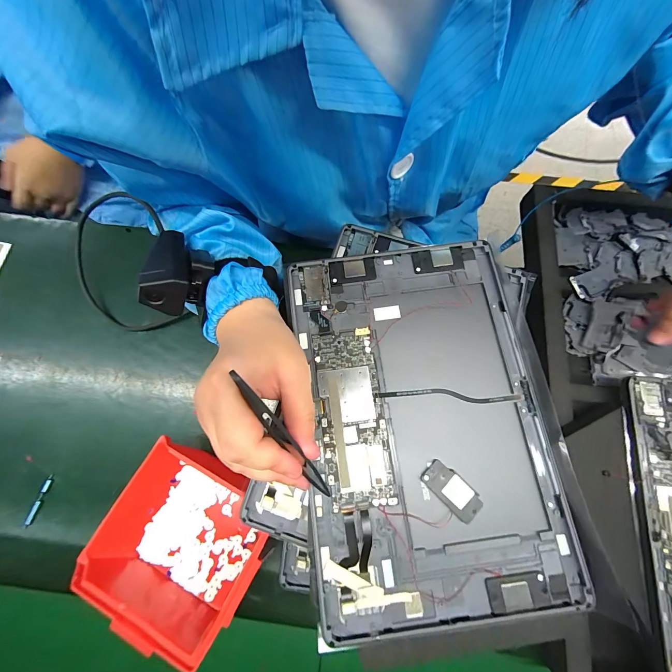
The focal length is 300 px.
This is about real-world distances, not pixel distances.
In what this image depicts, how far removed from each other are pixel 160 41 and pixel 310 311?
0.17 metres

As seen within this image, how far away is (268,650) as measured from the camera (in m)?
0.29

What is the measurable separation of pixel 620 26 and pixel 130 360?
0.48 m

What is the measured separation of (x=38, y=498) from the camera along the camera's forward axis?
0.997 feet

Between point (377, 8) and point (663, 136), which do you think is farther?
point (663, 136)

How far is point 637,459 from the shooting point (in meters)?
0.26

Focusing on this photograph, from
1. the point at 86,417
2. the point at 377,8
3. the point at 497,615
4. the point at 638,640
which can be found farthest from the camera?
the point at 86,417

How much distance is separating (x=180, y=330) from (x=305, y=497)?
0.770 feet

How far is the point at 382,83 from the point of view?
175mm

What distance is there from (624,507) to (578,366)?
0.13 meters

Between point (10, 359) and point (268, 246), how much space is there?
328 mm

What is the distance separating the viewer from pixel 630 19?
17.4 centimetres

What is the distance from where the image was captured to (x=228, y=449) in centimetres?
15.3

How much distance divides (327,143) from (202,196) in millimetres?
120

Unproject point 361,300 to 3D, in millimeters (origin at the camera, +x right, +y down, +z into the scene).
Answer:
(20, -29, 243)

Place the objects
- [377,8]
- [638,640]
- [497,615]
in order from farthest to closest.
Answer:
[638,640] → [497,615] → [377,8]

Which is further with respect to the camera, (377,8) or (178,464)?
(178,464)

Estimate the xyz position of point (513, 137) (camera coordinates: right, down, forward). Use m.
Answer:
(0.138, -0.154, 0.235)

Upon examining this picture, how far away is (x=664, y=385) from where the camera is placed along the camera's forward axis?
0.876 ft

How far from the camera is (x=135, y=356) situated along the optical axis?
34.4 centimetres

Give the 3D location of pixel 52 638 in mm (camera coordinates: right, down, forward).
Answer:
(-252, 269, 269)

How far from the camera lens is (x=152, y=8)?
5.69 inches

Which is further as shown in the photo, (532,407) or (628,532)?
(628,532)
